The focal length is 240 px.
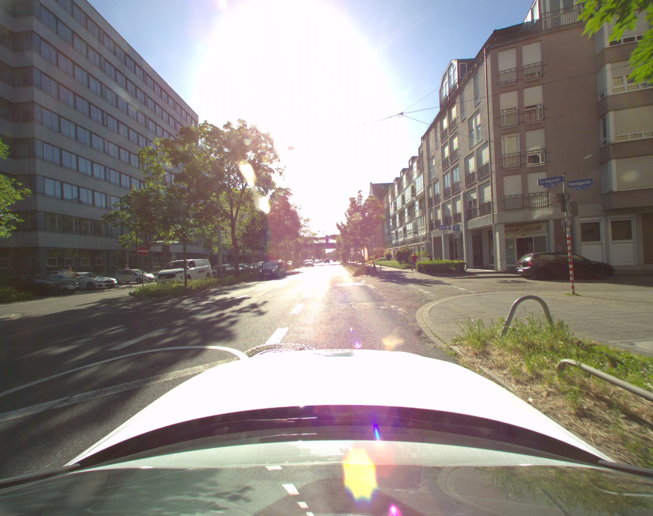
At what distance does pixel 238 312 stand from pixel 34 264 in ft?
111

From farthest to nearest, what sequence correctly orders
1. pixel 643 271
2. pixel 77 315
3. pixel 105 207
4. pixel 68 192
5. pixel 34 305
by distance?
1. pixel 105 207
2. pixel 68 192
3. pixel 643 271
4. pixel 34 305
5. pixel 77 315

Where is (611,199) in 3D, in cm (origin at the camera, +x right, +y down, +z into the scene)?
(1657, -333, 1444)

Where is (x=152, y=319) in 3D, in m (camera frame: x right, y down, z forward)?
(-5.05, 1.76, 6.91)

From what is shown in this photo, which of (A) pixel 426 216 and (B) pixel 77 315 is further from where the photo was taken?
(A) pixel 426 216

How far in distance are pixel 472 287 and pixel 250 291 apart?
34.3 ft

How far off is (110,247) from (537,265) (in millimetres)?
45886

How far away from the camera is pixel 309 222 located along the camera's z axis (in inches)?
2639

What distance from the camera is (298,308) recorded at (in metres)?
7.44

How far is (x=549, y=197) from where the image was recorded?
1589 cm

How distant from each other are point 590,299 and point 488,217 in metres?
12.1

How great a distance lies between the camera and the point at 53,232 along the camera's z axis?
26841 millimetres

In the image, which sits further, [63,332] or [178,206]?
[178,206]

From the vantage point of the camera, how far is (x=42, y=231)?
25691 millimetres

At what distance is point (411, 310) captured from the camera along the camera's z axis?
6815 mm

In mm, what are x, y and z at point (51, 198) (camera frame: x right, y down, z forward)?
(-30612, -6263, 26724)

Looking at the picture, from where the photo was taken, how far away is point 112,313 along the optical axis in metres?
8.50

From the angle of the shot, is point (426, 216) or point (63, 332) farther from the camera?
point (426, 216)

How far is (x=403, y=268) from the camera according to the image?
24.9m

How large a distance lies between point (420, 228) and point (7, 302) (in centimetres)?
3732

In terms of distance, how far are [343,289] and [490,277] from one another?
9994 millimetres

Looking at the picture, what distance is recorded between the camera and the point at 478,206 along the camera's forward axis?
18.9 meters

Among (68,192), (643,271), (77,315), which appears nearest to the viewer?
(77,315)
